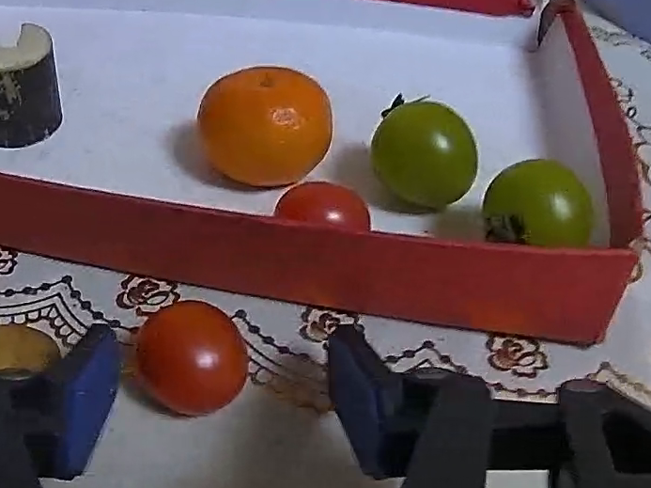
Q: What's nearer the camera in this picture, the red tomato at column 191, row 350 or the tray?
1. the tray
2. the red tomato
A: 2
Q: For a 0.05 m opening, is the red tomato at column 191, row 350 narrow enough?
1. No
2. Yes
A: 2
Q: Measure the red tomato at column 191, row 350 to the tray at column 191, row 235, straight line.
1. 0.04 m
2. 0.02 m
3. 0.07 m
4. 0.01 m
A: 1
